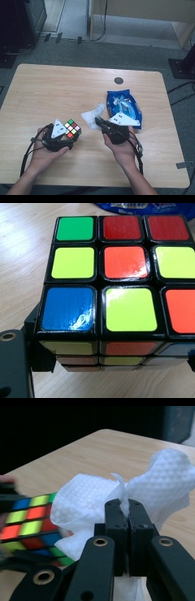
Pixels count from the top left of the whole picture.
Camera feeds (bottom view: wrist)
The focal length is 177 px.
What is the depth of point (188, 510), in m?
0.287
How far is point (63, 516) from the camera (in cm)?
11.9
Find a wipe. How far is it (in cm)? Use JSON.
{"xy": [171, 475], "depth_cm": 11.5}
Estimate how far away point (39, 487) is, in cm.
38.7
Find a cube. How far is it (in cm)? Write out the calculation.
Location: (31, 524)
Opposite edges: (0, 543), (59, 528)
Size in pixels = sqrt((59 - 0)^2 + (543 - 528)^2) = 61 px
True size: about 5.2 cm
Depth = focal length * true size / size in pixels = 177 * 5.2 / 61 = 15.1 cm
